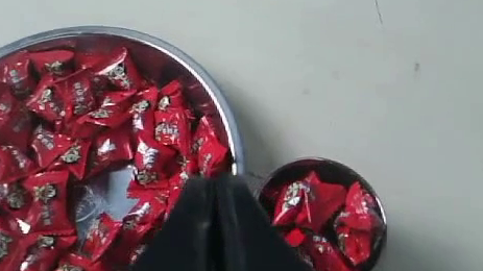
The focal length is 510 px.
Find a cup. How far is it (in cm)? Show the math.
Pixel: (380, 215)
Endpoints: (281, 167), (376, 262)
Span in pixels = √((376 - 281)² + (262 - 167)²) = 134 px
Actual span ≈ 6.3 cm
Distance = focal length · actual span / span in pixels = 510 · 6.3 / 134 = 24.0 cm
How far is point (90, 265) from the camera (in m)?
0.31
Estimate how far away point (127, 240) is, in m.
0.32
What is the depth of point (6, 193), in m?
0.34
